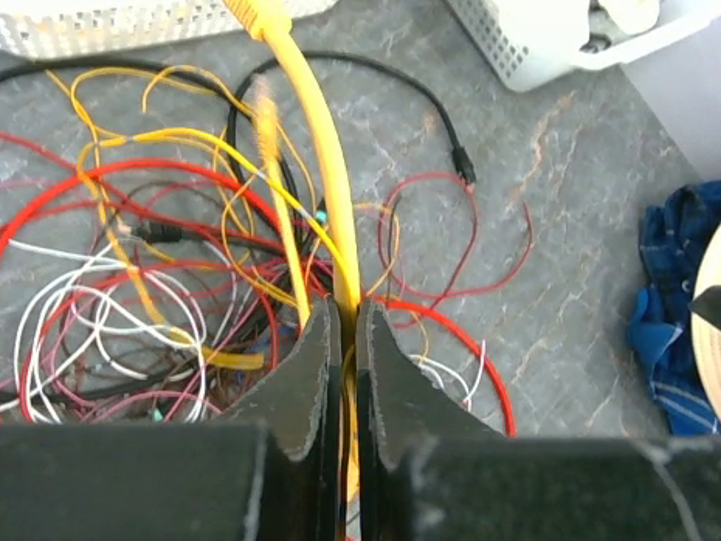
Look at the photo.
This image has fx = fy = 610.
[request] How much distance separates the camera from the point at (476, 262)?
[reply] 0.503 m.
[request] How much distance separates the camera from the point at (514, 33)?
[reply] 0.520 m.
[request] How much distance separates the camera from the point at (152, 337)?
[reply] 0.392 m.
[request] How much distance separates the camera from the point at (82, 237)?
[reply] 0.398 m.
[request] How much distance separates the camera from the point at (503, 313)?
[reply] 0.497 m.
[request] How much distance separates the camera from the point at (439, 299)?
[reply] 0.479 m.
